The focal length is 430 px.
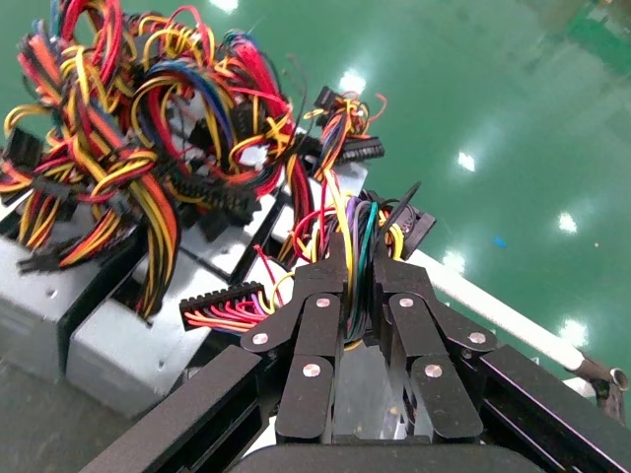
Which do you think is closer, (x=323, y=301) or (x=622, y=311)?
(x=323, y=301)

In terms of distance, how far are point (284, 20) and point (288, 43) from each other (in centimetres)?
15.2

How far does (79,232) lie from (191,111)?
10.1 cm

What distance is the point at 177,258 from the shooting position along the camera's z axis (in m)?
0.284

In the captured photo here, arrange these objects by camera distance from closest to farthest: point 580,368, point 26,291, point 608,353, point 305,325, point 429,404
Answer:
point 429,404
point 305,325
point 26,291
point 580,368
point 608,353

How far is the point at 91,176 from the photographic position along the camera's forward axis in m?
0.246

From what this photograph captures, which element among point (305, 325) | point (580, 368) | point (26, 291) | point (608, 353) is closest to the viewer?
point (305, 325)

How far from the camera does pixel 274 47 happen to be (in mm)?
1852

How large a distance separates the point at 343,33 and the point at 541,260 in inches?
53.54

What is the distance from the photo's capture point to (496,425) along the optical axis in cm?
9.2

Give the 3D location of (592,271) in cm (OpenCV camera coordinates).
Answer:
(114.6, 14.5, 173.2)

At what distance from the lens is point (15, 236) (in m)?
0.249

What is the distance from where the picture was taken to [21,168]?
0.232 meters

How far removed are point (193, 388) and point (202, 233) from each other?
0.685 feet

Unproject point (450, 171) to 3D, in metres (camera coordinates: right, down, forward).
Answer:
(0.562, -0.269, 1.779)

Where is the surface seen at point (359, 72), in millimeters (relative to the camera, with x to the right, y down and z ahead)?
(199, -740, 1938)

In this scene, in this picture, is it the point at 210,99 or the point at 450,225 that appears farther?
the point at 450,225

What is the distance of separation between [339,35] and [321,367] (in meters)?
2.176

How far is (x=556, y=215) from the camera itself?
184.0cm

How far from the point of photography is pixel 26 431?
0.310 m

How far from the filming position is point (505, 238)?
1673mm

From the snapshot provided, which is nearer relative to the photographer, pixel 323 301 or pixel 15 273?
pixel 323 301

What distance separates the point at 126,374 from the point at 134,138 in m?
0.140
